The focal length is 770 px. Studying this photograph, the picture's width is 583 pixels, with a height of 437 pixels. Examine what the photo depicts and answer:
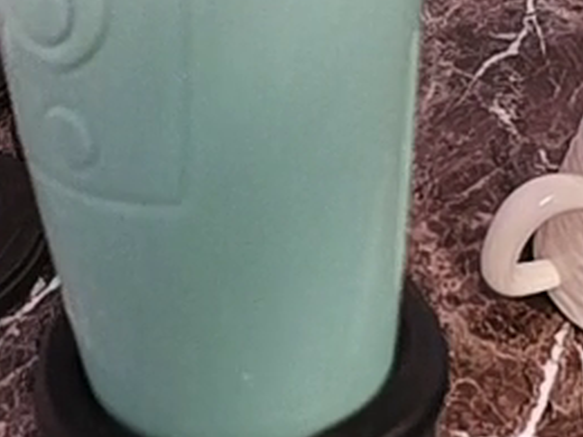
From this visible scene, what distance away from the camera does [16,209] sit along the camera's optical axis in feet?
1.182

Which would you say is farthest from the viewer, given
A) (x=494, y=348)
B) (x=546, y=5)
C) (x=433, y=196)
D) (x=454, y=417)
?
(x=546, y=5)

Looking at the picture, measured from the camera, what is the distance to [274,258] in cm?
6.0

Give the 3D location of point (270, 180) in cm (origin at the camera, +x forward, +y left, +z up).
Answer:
(5.7, 0.2, 0.3)

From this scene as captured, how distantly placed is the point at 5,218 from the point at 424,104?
0.235 meters

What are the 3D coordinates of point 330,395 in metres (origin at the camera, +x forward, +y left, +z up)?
(0.069, -0.004, -0.016)

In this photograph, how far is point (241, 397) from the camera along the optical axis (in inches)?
2.61

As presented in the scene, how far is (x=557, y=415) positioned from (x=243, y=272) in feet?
0.900

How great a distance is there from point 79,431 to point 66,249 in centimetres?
2.0

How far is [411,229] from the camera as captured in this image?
36.8 centimetres

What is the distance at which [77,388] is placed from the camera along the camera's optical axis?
7.5 centimetres

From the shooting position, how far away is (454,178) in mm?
391

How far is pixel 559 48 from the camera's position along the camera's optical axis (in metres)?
0.472

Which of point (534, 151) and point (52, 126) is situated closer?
point (52, 126)

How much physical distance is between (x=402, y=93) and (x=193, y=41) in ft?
0.062

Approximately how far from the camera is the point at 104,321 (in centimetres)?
6.6

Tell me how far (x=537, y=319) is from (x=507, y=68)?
0.186 m

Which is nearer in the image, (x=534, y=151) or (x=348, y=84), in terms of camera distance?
(x=348, y=84)

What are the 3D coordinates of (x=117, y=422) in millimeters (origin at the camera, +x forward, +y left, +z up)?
(73, 17, -20)

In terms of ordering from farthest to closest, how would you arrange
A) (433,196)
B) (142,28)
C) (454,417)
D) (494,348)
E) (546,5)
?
1. (546,5)
2. (433,196)
3. (494,348)
4. (454,417)
5. (142,28)

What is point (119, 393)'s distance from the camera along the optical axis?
2.76 inches
